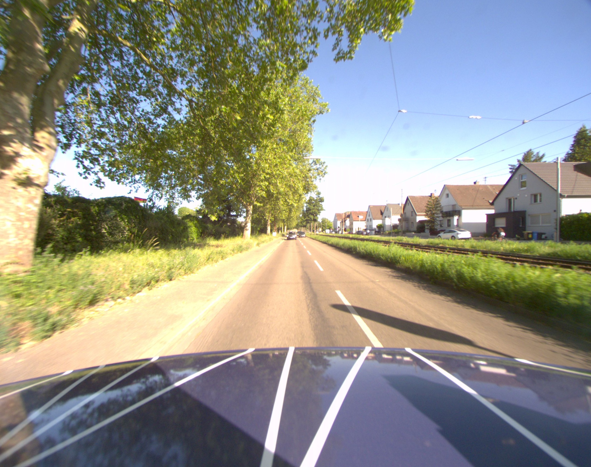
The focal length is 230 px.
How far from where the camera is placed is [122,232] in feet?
43.5

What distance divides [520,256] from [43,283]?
765 inches

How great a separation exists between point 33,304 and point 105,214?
1124cm

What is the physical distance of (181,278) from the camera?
7.01 m

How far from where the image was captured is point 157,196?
21.5 m

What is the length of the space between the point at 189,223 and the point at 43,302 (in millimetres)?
22468

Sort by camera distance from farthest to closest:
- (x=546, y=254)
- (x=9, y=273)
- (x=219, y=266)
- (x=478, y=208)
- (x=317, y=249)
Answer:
1. (x=478, y=208)
2. (x=317, y=249)
3. (x=546, y=254)
4. (x=219, y=266)
5. (x=9, y=273)

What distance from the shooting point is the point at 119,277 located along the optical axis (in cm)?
503

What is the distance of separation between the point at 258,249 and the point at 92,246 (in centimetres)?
1087

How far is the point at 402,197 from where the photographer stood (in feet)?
172

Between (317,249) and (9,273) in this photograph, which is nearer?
(9,273)

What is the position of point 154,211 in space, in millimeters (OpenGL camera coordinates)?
(-14067, 2191, -22274)

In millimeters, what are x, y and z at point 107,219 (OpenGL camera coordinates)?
(-10229, 735, -12130)

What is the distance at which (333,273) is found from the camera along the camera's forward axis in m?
8.82

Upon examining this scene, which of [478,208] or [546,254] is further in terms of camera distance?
[478,208]

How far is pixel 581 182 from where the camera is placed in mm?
27505

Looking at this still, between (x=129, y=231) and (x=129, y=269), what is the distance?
9587 mm

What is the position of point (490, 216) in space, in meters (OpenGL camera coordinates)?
(28.56, 2.51, -33.66)

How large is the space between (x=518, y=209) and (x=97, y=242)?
4489 cm

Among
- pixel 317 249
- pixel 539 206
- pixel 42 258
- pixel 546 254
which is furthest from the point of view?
pixel 539 206

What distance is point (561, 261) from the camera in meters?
11.0

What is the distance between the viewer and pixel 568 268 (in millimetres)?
8842

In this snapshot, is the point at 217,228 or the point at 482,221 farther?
the point at 482,221
